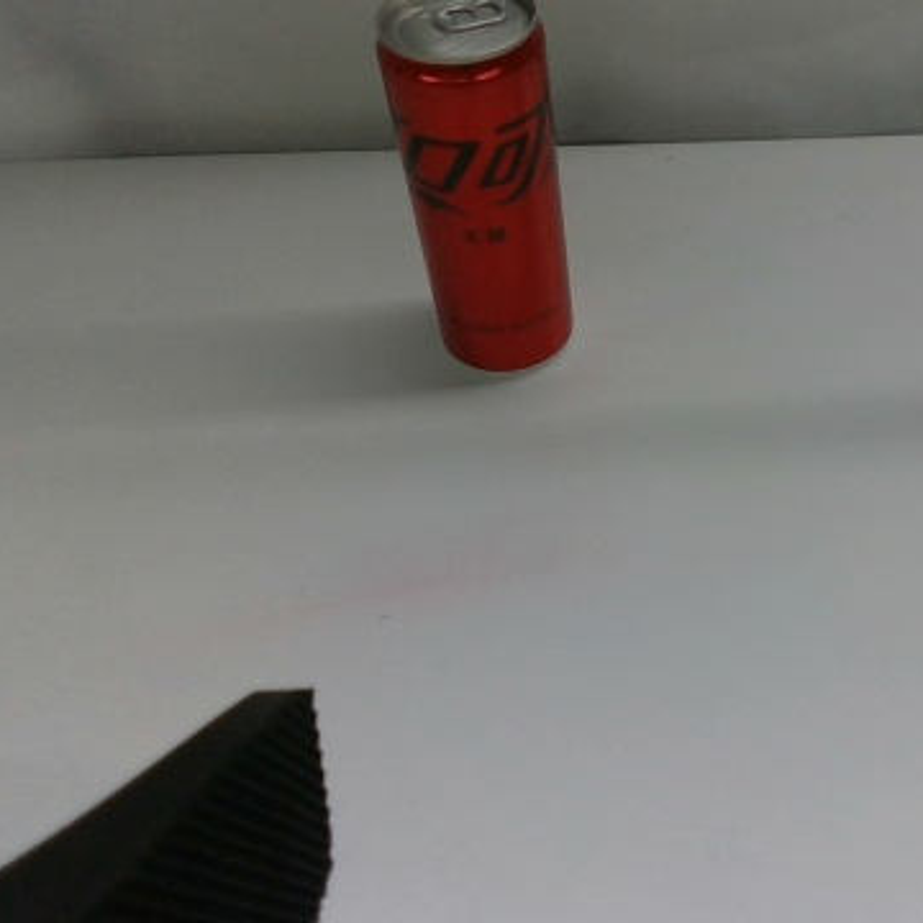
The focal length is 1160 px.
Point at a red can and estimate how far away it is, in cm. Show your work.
Location: (478, 178)
Endpoints: (408, 191), (558, 174)
Span in pixels = √((558 − 408)² + (191 − 174)²) = 151 px
True span ≈ 5.5 cm
Depth = focal length × true span / span in pixels = 1160 × 5.5 / 151 = 42.3 cm
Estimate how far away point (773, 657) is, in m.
0.40
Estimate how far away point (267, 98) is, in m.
0.59
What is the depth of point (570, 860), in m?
0.35
